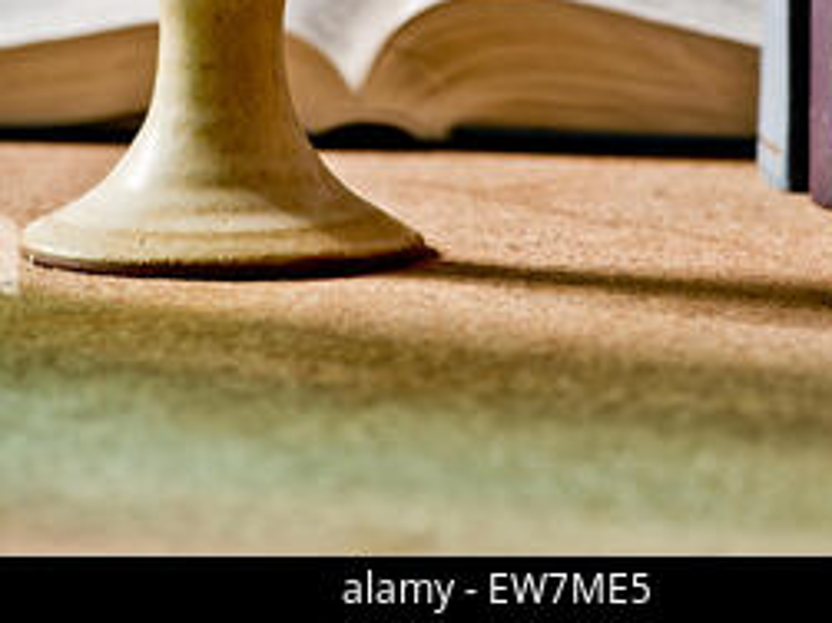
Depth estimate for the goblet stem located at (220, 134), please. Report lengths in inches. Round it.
around 34 inches
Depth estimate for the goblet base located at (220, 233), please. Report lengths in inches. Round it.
around 34 inches
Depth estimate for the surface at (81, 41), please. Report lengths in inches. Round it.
around 40 inches
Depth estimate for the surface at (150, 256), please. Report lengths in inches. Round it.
around 34 inches
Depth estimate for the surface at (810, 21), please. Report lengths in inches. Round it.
around 38 inches
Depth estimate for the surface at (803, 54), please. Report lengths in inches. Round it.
around 38 inches
